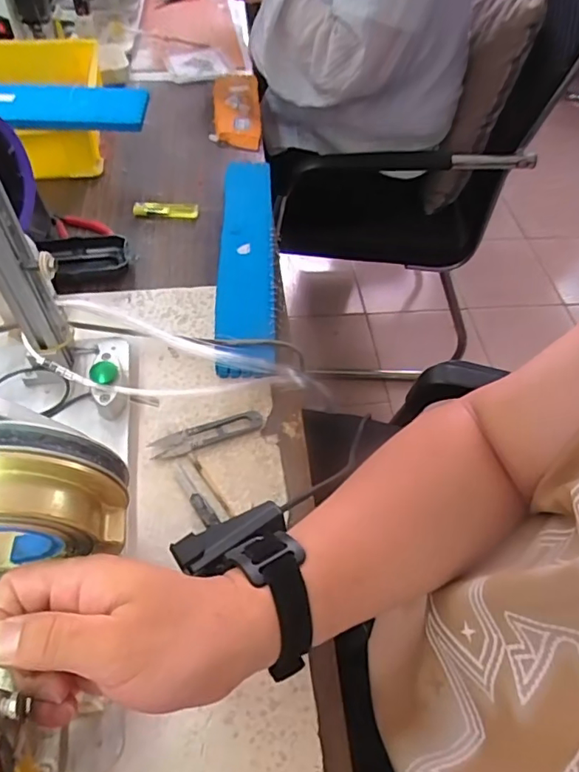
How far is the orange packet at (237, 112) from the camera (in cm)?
78.4
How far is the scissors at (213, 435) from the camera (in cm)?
47.7
